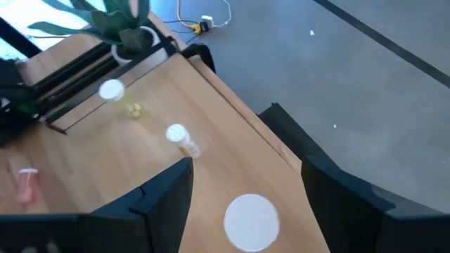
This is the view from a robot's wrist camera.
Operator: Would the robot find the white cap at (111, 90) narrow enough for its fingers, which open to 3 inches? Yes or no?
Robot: Yes
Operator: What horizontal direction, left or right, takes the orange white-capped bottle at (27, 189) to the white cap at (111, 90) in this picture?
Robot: Right
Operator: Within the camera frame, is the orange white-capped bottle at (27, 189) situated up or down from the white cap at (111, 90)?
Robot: Down
